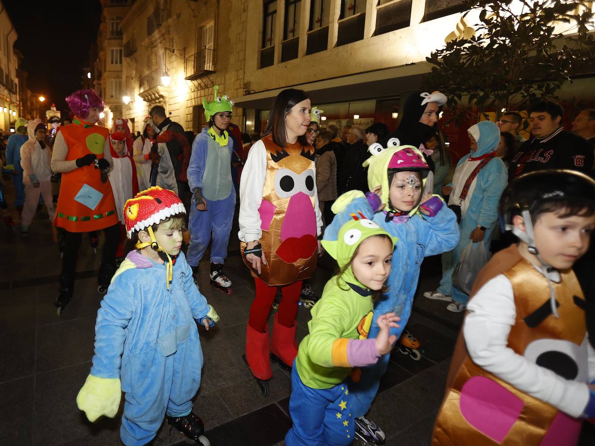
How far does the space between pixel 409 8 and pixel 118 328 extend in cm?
988

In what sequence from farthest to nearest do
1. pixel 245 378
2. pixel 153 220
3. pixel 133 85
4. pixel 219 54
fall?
pixel 133 85
pixel 219 54
pixel 245 378
pixel 153 220

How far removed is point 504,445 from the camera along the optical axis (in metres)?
1.30

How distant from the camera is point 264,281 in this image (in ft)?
8.32

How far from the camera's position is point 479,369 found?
4.39 feet

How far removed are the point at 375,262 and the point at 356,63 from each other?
10072 mm

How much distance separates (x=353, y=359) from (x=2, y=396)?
248cm

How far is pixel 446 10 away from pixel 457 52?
510 cm

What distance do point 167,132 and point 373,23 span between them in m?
7.27

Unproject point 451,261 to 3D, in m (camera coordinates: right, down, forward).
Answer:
(1.86, 0.47, 4.43)

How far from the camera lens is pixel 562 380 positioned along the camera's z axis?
1.19 meters

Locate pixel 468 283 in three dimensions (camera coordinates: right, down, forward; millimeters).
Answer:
(1800, 634, 3855)

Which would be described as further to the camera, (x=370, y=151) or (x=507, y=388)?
(x=370, y=151)

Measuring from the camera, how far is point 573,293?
1.30m

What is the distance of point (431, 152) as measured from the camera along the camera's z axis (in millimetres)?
2774

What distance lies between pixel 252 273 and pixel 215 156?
1963 millimetres

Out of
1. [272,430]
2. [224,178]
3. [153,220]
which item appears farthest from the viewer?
[224,178]

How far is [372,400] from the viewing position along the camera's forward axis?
2.35m

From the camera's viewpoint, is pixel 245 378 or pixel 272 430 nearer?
pixel 272 430

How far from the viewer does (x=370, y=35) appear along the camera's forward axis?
10006 mm

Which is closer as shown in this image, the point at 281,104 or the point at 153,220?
the point at 153,220

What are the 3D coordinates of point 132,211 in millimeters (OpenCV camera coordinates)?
(-843, -56, 1850)

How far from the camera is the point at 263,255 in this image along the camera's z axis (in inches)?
97.8
